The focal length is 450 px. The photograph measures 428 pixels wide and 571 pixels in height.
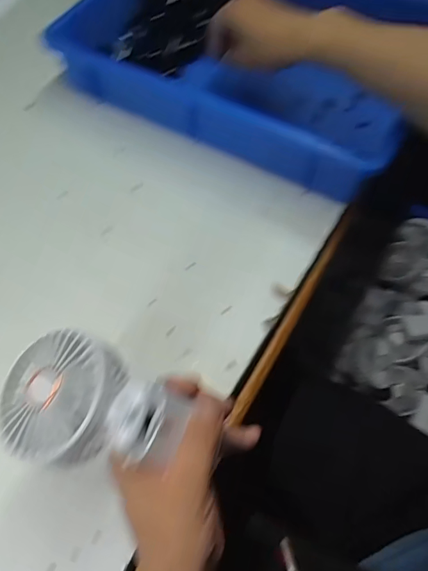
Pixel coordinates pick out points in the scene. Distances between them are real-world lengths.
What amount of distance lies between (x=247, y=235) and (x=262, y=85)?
8.32 inches

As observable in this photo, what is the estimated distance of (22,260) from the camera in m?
0.535

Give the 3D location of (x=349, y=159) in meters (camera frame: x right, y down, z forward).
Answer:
(0.135, -0.126, 0.463)

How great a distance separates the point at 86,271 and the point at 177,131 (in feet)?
0.692

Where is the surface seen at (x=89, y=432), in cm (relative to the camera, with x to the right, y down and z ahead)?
(-7.7, 9.0, 27.4)

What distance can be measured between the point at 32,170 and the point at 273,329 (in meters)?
0.361

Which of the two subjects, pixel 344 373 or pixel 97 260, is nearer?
pixel 97 260

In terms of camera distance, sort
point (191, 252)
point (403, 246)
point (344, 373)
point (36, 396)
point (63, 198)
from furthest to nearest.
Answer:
point (403, 246)
point (344, 373)
point (63, 198)
point (191, 252)
point (36, 396)

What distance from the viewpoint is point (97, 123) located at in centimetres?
57.9

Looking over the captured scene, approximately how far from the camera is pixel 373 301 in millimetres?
908

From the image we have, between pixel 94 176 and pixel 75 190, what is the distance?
0.096ft

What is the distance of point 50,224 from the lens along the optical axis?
1.775ft

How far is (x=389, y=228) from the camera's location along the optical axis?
1007 millimetres

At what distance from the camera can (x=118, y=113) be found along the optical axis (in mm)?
584

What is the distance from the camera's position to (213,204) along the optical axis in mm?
515

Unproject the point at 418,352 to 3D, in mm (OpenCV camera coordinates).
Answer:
(382, 125, 871)

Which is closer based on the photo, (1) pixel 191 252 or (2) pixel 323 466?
(1) pixel 191 252

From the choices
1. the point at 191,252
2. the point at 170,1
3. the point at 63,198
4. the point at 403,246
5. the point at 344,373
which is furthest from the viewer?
the point at 403,246

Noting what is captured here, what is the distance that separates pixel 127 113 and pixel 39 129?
0.114 meters

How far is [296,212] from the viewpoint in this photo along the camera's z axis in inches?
20.61

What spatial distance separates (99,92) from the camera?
1.883 ft

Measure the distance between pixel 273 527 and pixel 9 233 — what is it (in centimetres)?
48.0

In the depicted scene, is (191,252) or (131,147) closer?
(191,252)
